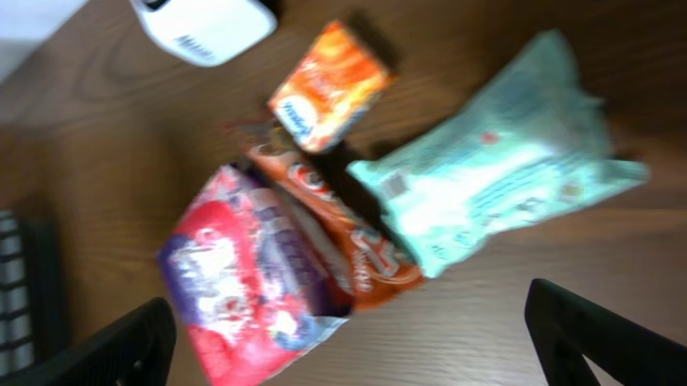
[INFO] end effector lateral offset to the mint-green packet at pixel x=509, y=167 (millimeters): right 78
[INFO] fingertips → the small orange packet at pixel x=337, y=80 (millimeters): 161
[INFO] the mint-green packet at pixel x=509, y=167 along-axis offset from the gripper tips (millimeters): 79
